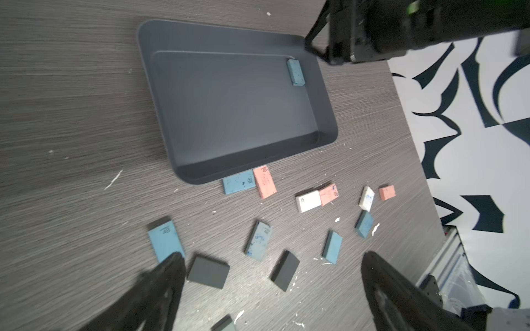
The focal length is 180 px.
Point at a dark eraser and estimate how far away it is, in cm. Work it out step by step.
Pixel: (208, 272)
Edge pixels: (191, 267), (227, 277)
Size in the image = sqrt((227 - 191)**2 + (277 - 267)**2) = 37 px
Actual size ~ 4.4 cm
Depth = focal length * actual size / size in the image = 180 * 4.4 / 37 = 21.4 cm
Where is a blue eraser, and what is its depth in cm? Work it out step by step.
Pixel: (293, 63)
Edge pixels: (291, 59), (299, 85)
Size in the image = sqrt((299 - 291)**2 + (85 - 59)**2) = 27 px
Actual size ~ 4.9 cm
Depth = focal length * actual size / size in the image = 180 * 4.9 / 27 = 32.7 cm
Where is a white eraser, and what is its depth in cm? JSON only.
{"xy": [308, 201], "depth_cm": 31.2}
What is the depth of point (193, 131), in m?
0.246
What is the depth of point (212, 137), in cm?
25.7
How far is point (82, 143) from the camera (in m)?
0.192
